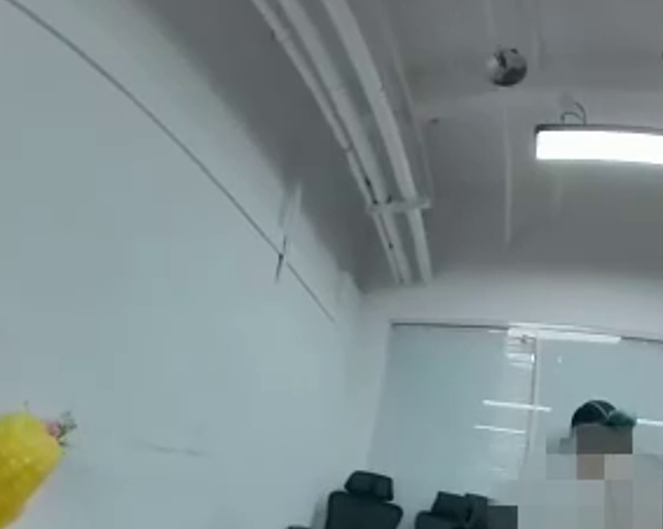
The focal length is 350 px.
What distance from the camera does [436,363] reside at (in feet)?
8.590

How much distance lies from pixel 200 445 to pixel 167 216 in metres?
0.866

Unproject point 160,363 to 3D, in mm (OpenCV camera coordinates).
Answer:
(-548, 306, 1028)

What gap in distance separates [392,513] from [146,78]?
2612 mm

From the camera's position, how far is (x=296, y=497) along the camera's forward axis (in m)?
1.820

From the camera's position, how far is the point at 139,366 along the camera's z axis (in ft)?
3.109

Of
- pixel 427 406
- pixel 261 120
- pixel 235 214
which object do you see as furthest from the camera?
pixel 427 406

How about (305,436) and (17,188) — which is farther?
(305,436)

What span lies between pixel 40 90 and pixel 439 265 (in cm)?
278.6

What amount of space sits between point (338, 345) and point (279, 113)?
4.922 ft

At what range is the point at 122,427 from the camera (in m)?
0.846

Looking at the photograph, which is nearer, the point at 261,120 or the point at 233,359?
the point at 233,359

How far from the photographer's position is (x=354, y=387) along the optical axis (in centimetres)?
262.6

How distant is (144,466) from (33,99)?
1170 mm

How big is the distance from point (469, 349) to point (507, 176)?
1.171m

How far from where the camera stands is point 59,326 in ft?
2.388

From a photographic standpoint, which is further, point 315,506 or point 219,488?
point 315,506

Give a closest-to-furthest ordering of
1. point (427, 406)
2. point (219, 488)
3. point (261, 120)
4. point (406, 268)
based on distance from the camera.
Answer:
point (219, 488) < point (261, 120) < point (427, 406) < point (406, 268)

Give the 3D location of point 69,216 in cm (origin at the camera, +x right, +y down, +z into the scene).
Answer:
(-67.7, -17.8, 81.0)

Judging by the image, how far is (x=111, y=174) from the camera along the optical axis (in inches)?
37.92

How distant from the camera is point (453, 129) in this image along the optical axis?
8.970 ft

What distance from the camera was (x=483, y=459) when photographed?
218.2cm

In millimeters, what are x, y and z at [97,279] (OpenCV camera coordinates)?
(-642, 6, 863)
